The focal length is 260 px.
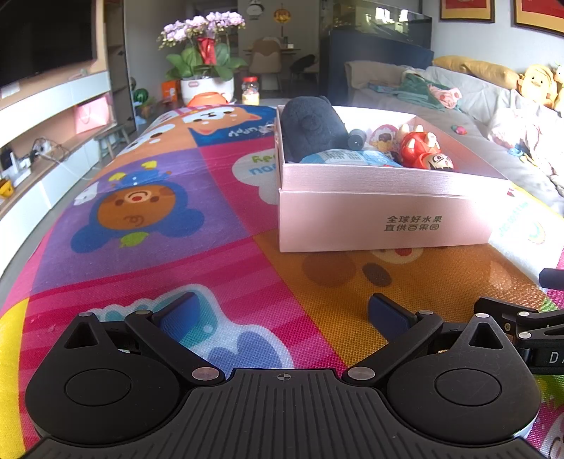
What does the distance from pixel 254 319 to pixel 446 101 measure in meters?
1.628

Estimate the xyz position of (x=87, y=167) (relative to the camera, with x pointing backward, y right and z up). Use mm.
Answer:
(-1516, -1442, 483)

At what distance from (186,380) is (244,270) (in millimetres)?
119

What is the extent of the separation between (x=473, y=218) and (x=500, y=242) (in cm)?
6.8

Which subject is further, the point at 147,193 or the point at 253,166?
the point at 253,166

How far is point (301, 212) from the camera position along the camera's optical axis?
16.7cm

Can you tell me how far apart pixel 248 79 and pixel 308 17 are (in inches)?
155.65

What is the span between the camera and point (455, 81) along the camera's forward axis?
125.3 centimetres

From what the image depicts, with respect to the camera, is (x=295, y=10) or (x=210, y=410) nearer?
(x=210, y=410)

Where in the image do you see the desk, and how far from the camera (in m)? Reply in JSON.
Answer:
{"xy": [317, 290], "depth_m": 0.162}

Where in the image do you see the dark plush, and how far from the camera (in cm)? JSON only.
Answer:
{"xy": [312, 129], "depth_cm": 25.1}

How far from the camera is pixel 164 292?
0.513 feet

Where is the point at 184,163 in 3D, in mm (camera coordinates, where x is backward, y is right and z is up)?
(-299, -120, 85)

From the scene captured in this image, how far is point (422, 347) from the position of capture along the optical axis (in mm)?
72

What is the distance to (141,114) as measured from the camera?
244.2 cm

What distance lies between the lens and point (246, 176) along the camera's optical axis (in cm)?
28.4

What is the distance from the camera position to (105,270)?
0.162m

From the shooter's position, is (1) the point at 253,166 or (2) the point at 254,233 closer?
(2) the point at 254,233

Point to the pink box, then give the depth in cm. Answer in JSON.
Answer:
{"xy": [384, 219], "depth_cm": 17.2}

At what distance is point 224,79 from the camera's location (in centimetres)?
95.5
